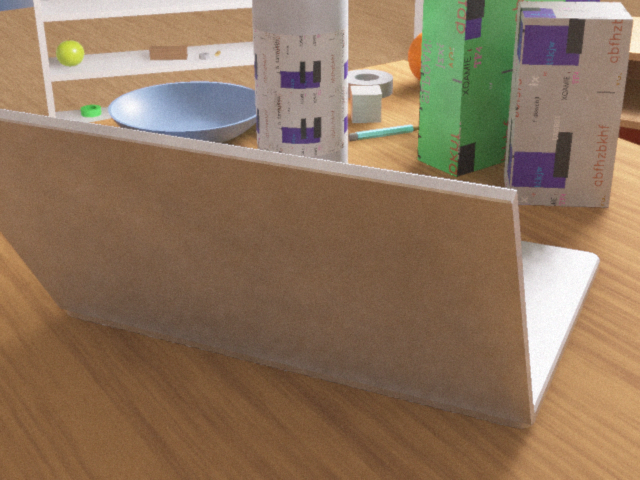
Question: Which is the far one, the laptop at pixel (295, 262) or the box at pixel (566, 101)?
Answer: box

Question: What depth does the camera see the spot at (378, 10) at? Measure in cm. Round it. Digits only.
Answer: 519

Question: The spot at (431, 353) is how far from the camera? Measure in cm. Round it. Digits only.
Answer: 57

